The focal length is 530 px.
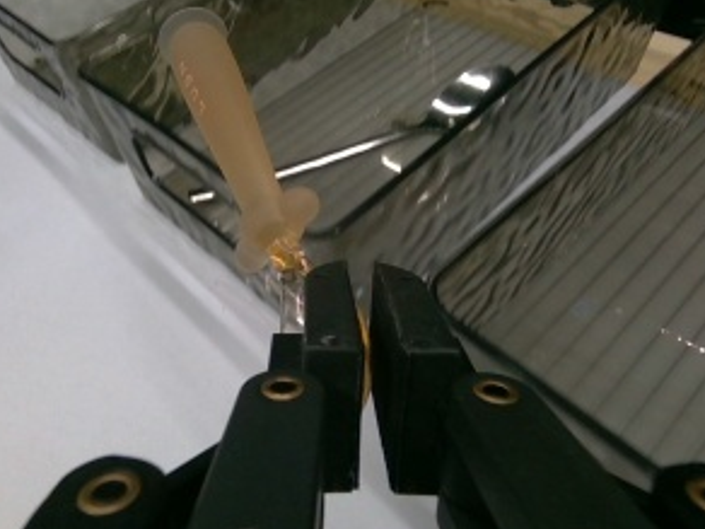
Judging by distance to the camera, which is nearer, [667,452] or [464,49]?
[667,452]

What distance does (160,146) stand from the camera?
7.89 inches

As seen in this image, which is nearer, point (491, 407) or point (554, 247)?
point (491, 407)

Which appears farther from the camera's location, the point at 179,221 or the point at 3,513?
the point at 179,221

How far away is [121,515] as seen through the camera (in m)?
0.050

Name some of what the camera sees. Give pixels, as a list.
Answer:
- tan wooden-handled utensil (232,121)

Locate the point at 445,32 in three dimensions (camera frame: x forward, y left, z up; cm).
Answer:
(35.4, -6.1, 15.4)

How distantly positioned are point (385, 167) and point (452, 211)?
72 mm

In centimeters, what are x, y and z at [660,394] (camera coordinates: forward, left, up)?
(20.0, -11.1, -4.7)

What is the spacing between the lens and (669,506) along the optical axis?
5.6 cm

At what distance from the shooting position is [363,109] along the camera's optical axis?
1.014 ft

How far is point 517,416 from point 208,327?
18.1 cm

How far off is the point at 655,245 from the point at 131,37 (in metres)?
0.263

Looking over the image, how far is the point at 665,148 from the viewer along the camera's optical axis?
0.901 ft

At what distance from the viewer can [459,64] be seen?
33.2 cm

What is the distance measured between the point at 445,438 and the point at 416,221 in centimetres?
12.7

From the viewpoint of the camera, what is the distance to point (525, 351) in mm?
212

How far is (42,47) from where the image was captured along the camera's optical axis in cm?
24.6
